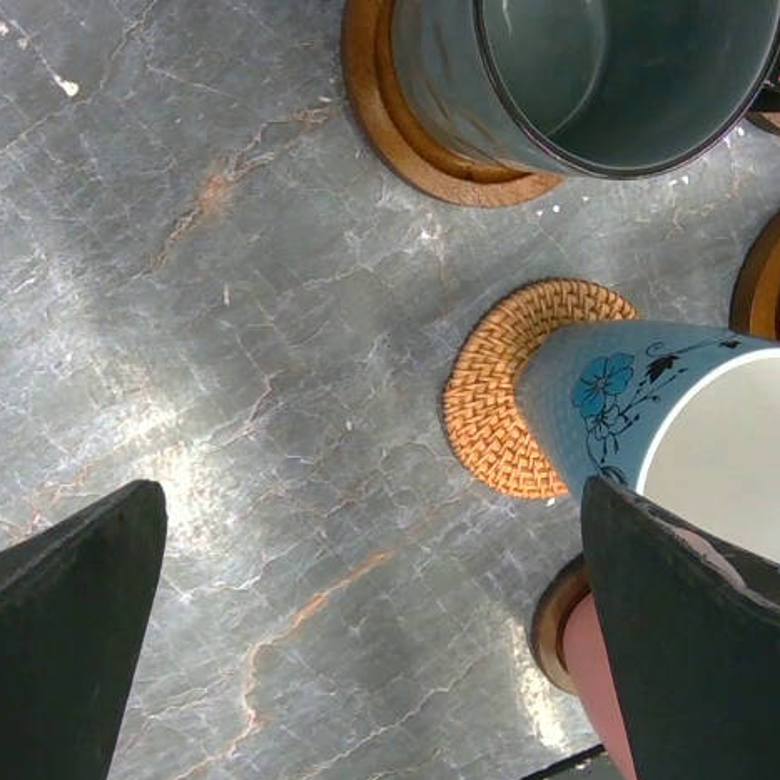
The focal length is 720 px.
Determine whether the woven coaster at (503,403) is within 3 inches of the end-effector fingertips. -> no
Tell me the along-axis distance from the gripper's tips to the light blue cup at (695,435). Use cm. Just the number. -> 7.0
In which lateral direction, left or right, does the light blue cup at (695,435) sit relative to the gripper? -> right
